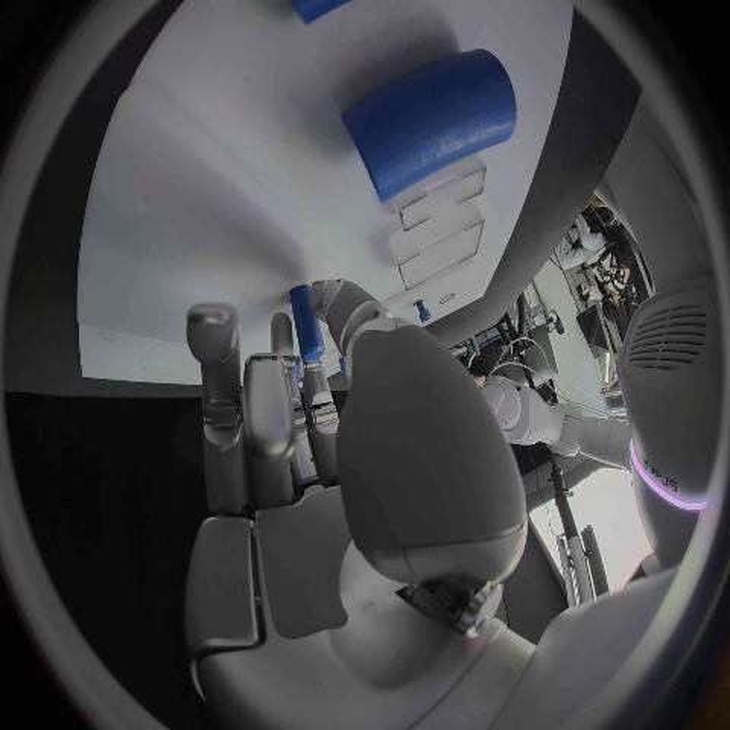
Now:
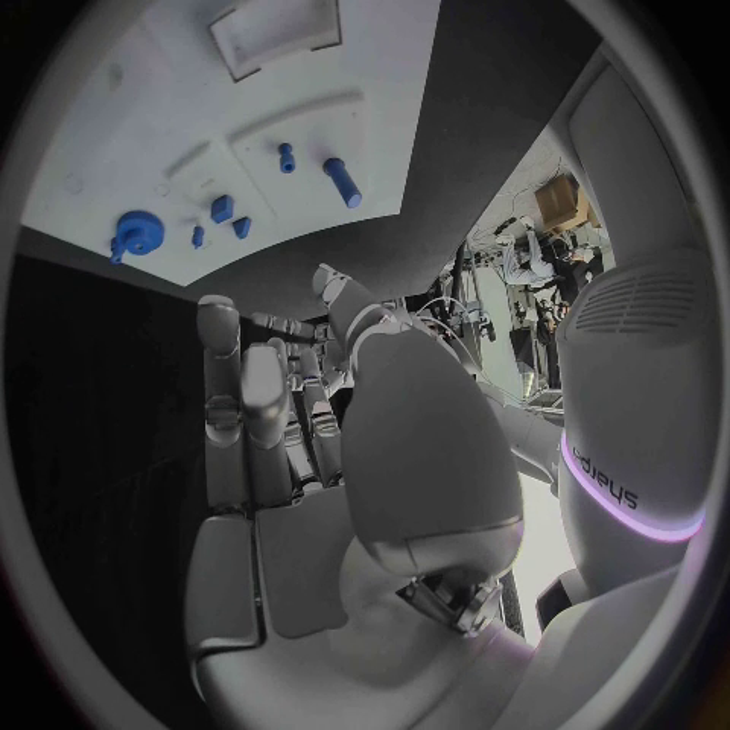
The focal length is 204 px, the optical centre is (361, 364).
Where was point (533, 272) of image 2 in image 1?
[585, 249]
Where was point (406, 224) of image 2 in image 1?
[487, 297]
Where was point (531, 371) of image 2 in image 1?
[606, 352]
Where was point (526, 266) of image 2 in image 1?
[578, 245]
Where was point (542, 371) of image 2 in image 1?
[616, 349]
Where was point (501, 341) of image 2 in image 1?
[570, 330]
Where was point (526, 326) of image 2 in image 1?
[592, 306]
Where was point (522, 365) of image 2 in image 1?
[596, 349]
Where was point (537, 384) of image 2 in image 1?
[614, 364]
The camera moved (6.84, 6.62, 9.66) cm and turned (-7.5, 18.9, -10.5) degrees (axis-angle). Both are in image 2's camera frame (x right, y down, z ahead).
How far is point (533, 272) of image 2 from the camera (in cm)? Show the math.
Match in image 1: (585, 249)
Lens distortion: too large to triangulate
Depth: about 174.4 cm
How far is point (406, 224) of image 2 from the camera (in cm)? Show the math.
Match in image 1: (487, 297)
Lens distortion: too large to triangulate
Depth: about 30.1 cm
